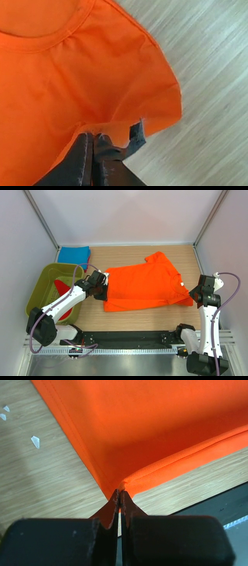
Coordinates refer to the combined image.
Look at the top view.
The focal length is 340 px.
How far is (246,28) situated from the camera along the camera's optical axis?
28.7 cm

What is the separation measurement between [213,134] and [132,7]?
5.24 inches

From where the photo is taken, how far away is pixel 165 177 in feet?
1.030

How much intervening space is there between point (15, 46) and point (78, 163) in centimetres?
23.5

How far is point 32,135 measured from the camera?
0.323m

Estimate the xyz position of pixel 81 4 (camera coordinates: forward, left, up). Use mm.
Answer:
(297, 38, 78)

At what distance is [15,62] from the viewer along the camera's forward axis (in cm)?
31.4

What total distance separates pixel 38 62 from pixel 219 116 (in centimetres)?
17.2

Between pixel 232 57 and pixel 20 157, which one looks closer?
pixel 232 57

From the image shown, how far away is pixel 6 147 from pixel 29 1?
5.72 inches

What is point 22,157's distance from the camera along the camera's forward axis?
0.328 metres

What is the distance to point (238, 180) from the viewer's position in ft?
1.000

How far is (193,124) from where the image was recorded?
30.4 centimetres

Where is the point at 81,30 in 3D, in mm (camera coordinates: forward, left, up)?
(302, 39, 57)

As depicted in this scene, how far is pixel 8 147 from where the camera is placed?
1.077 feet

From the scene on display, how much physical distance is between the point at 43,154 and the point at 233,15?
216 millimetres

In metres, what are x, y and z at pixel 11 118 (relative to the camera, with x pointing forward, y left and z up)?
(0.322, 0.111, -0.025)

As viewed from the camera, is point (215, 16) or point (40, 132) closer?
point (215, 16)

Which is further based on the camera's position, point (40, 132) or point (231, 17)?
point (40, 132)

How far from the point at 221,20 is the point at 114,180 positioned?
0.756 feet

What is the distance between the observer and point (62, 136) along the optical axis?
1.053 feet
